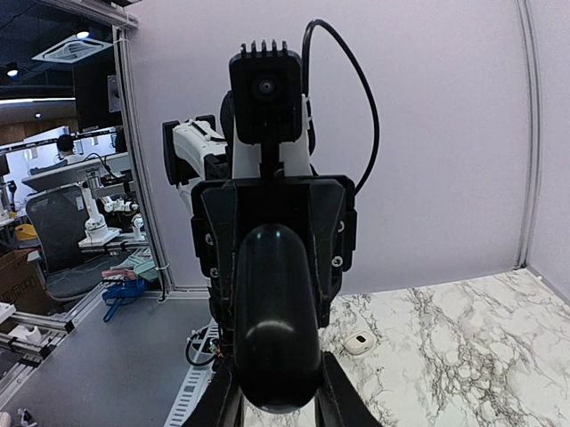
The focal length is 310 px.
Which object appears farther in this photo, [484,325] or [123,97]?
[123,97]

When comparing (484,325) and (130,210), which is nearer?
(484,325)

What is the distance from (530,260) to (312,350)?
3.020 feet

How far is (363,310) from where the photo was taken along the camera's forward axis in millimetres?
632

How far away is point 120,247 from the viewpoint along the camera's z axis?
117.9 cm

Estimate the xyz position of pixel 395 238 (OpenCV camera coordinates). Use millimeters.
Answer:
(290, 67, 713)

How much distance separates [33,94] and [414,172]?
537.5 centimetres

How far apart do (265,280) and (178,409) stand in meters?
0.468

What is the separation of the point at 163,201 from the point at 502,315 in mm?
841

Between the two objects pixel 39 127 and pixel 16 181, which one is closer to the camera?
pixel 16 181

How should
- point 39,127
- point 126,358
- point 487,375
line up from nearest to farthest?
1. point 487,375
2. point 126,358
3. point 39,127

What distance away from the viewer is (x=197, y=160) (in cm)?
40.7

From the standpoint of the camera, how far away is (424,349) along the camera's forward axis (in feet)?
1.575

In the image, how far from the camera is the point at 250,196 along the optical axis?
0.175m

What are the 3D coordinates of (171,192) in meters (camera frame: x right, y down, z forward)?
(-0.264, -0.047, 0.735)

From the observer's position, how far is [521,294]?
0.546 m

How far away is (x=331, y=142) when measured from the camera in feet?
2.171

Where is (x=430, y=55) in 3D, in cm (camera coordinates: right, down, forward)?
(34.6, -35.2, 57.3)

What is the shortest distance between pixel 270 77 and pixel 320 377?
13.5cm

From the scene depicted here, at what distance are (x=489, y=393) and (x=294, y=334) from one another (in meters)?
0.489

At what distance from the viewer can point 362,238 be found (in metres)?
0.720

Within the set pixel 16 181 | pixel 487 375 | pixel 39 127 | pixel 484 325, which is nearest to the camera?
pixel 487 375

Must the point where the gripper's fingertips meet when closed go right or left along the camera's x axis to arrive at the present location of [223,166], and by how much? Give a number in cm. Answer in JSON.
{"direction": "left", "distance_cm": 5.9}

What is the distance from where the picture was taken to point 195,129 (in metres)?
0.441

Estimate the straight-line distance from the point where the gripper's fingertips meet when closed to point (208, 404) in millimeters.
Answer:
35

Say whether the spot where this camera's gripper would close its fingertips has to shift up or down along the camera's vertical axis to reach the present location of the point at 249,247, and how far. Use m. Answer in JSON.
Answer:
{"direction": "up", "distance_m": 0.038}

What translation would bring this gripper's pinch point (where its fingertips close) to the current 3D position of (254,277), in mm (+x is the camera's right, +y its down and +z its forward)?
(-9, -30, 6)
